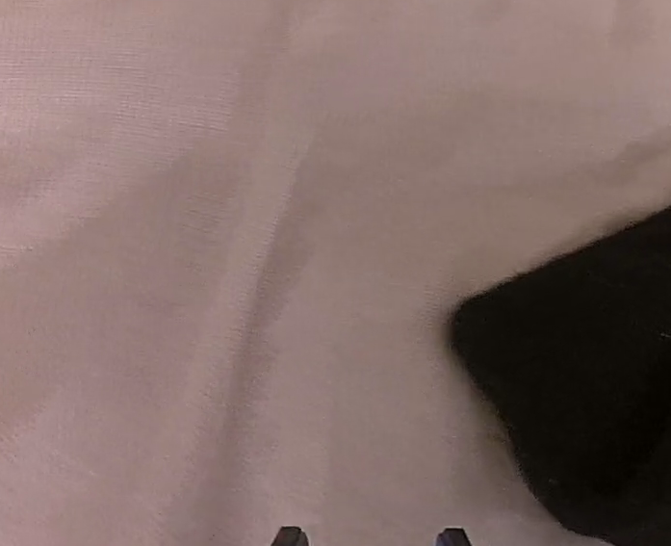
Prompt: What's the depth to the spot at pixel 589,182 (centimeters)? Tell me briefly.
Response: 29.2 cm or so.

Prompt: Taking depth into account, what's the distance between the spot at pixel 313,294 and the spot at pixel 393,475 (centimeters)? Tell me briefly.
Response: Best guess: 6.4 cm.

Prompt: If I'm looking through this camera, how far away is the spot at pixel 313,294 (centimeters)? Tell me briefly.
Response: About 23.1 cm from the camera.

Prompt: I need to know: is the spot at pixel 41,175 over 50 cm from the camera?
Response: Nope

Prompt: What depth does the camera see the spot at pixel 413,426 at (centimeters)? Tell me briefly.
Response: It's about 22.7 cm away.

